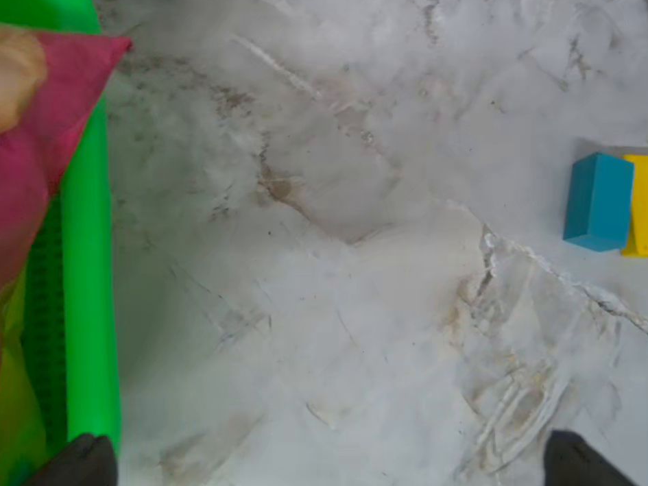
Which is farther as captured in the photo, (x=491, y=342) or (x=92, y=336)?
(x=491, y=342)

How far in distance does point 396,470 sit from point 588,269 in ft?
0.532

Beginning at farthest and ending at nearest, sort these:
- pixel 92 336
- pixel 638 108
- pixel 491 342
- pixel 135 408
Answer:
pixel 638 108 → pixel 491 342 → pixel 135 408 → pixel 92 336

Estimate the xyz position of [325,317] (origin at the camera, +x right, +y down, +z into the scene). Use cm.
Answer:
(0.1, 3.8, 27.0)

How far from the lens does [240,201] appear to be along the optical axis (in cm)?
27.4

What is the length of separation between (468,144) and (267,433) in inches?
7.84

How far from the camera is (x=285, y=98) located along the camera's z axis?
28.4 cm

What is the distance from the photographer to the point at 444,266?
11.03 inches

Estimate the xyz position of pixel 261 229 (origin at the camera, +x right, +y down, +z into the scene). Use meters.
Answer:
(-0.037, -0.008, 0.273)

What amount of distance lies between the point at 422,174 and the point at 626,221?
0.120 meters

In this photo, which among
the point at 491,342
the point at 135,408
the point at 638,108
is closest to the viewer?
the point at 135,408

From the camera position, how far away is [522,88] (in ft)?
0.983

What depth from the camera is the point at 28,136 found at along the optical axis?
5.59 inches

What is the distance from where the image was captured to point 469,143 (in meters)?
0.291

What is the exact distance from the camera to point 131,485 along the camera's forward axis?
25.1 centimetres

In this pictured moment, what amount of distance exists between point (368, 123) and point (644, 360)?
0.214 meters

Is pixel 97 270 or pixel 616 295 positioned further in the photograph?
pixel 616 295

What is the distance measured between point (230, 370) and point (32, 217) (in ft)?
0.462

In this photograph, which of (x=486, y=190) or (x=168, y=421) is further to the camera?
(x=486, y=190)

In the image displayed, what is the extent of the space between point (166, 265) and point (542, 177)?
0.237 m

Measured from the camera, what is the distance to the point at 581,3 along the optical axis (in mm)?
313

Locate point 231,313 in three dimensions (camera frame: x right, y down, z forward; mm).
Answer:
(-52, 36, 266)

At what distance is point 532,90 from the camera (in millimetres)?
300
